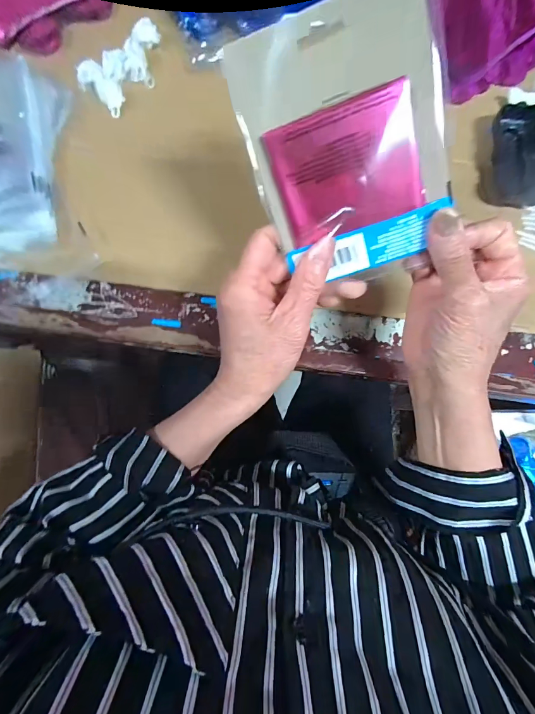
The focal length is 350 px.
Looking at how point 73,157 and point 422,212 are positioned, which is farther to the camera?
point 73,157

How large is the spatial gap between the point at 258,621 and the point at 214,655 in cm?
3.0

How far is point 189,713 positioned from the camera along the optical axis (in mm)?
150

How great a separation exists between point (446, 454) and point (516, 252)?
0.517ft

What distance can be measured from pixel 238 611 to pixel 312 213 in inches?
9.60

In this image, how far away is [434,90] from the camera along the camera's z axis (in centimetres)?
20.3

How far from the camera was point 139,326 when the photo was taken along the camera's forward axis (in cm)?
34.4

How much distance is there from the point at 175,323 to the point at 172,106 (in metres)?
0.243

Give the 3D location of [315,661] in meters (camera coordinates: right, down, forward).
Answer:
(0.024, 0.151, 0.176)

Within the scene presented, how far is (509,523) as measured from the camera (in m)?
0.263

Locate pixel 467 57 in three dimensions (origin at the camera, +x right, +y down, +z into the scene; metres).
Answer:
(0.225, -0.337, 0.399)

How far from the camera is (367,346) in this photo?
364mm

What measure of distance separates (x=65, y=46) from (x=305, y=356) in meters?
0.424

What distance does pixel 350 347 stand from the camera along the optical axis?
1.191 ft

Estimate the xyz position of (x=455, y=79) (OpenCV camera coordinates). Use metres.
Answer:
(0.213, -0.313, 0.400)

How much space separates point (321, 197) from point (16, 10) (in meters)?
0.429

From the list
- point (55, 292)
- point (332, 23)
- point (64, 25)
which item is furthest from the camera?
point (64, 25)

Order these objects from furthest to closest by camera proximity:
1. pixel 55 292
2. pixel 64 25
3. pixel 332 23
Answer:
1. pixel 64 25
2. pixel 55 292
3. pixel 332 23

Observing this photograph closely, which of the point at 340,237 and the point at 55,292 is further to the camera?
the point at 55,292

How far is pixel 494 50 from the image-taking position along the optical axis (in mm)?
399

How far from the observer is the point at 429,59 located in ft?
0.648

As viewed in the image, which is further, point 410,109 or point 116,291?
point 116,291

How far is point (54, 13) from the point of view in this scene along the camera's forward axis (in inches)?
15.19
